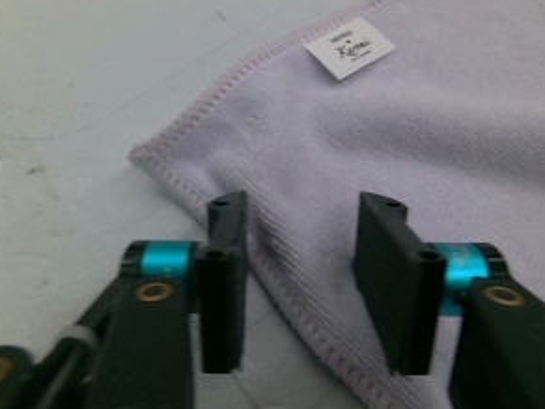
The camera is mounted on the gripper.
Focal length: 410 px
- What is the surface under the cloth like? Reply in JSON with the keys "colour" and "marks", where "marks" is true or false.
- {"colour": "whitish", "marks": true}
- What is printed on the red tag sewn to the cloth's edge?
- The tag is white, with dark lettering.
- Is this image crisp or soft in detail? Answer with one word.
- Soft
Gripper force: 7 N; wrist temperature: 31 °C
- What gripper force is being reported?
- The gripper force is 7 N.
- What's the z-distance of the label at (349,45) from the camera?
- about 14.3 centimeters
